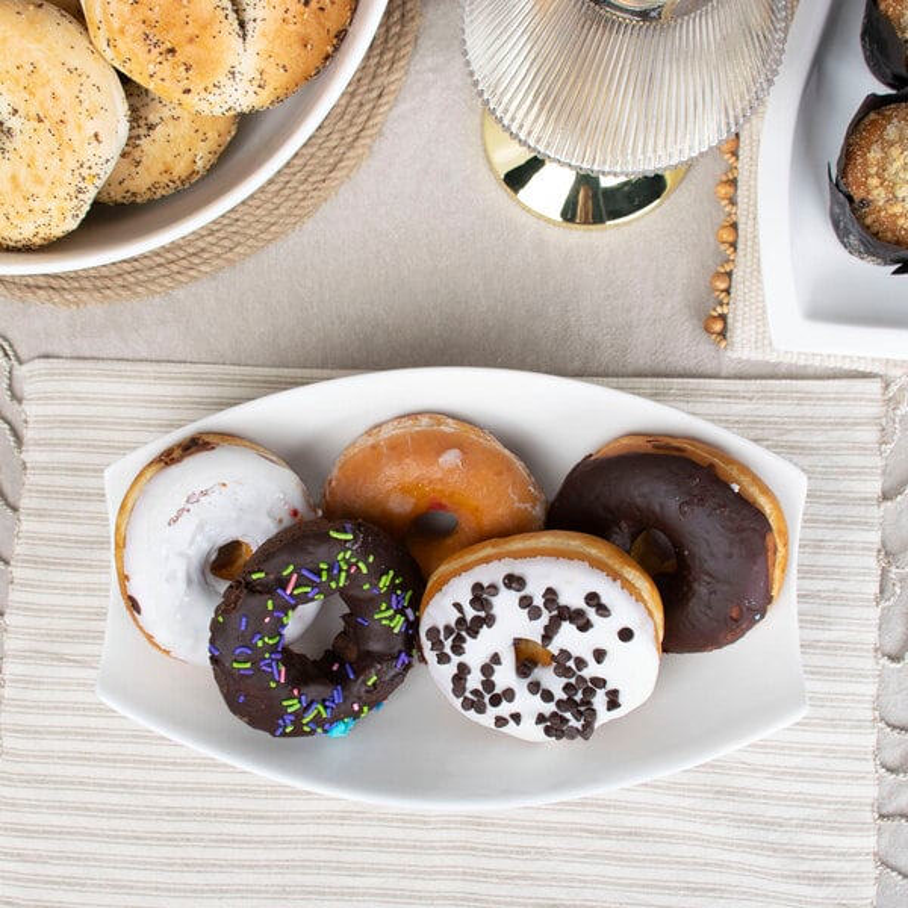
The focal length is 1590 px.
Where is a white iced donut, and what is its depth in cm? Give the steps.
Position in the image: (544, 634)
Opposite edges: (419, 625), (659, 640)
Size in pixels = √((659 - 419)² + (640 - 625)²) = 240 px
Real size ≈ 9.5 cm
Depth = focal length · real size / size in pixels = 1590 · 9.5 / 240 = 62.9 cm
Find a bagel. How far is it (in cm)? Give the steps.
Position in the image: (164, 149)
Opposite edges: (97, 199), (236, 114)
Size in pixels = √((236 - 97)² + (199 - 114)²) = 163 px
Real size ≈ 6.2 cm
Depth = focal length · real size / size in pixels = 1590 · 6.2 / 163 = 60.5 cm
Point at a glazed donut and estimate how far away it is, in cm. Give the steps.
Position in the image: (683, 530)
Opposite edges: (592, 454), (768, 606)
Size in pixels = √((768 - 592)² + (606 - 454)²) = 233 px
Real size ≈ 9.2 cm
Depth = focal length · real size / size in pixels = 1590 · 9.2 / 233 = 62.8 cm
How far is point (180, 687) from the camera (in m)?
0.66
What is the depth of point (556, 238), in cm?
70.0
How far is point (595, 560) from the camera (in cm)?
62.4
